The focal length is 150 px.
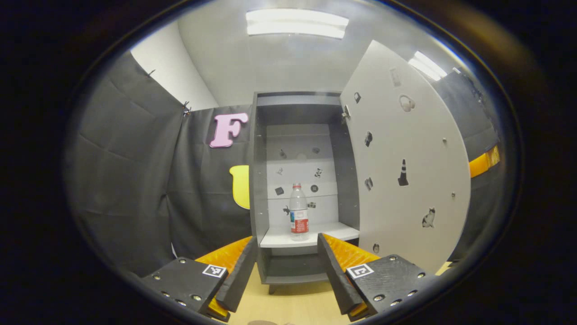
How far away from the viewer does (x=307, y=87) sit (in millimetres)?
500

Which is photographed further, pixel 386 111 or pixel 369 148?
pixel 369 148

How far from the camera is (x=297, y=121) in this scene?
168 millimetres

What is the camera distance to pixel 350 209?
4.75 inches

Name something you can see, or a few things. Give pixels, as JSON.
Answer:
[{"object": "long ceiling light panel", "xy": [296, 28]}]

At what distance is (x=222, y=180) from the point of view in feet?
0.607

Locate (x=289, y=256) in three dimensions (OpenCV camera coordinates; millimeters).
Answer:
(1, 126, 143)

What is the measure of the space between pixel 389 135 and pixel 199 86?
543 millimetres

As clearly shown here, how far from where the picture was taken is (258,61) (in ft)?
1.139

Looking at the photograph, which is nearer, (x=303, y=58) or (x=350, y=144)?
(x=350, y=144)

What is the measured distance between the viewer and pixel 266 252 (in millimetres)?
113

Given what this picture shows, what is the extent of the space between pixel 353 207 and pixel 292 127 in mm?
129

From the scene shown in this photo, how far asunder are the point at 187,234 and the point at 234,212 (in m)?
0.095

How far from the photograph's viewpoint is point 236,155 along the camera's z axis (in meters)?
0.201

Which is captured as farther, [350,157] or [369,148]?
[350,157]

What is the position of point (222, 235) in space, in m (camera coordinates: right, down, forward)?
(-0.093, 0.113, 0.163)

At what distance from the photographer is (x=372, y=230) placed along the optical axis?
0.257ft

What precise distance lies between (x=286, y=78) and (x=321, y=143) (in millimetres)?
429
